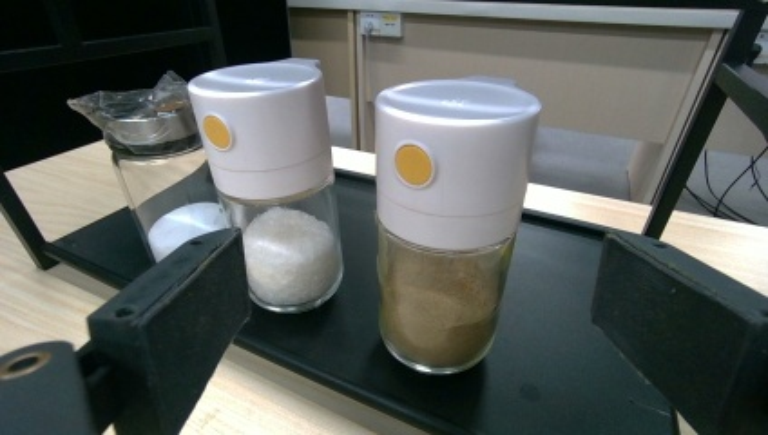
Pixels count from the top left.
Would turning the camera left swing it toward or away from the jar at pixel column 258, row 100? Return JSON. -> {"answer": "toward"}
Holding which one near the lens would still let the robot see more of the scene, the yellow button at pixel column 413, row 165 or the white cap at pixel column 455, row 124? Return JSON. -> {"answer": "the yellow button"}
If a scanner bar swept this photo starting at its right side, which would it pass over sooner, the yellow button at pixel column 413, row 165 or the jar? Return JSON. -> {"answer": "the yellow button"}
